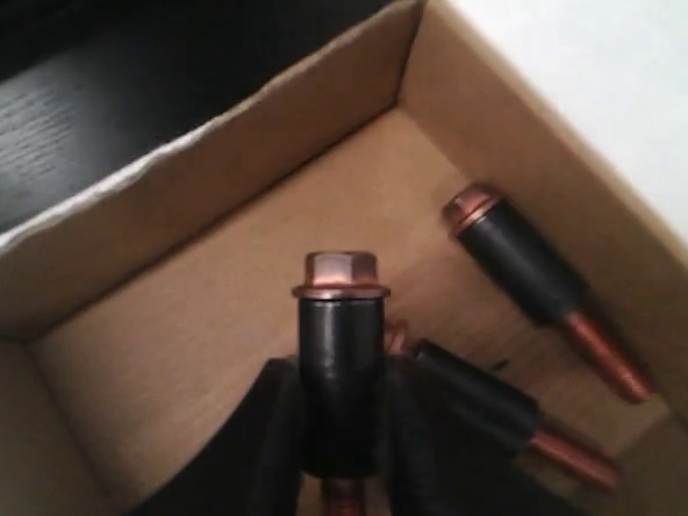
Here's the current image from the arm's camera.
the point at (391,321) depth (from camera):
15cm.
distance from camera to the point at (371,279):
11cm.
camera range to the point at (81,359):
15cm.
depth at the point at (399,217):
16cm.
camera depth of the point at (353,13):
17cm.
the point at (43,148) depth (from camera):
16cm.
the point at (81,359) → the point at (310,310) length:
8cm.
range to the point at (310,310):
11cm.
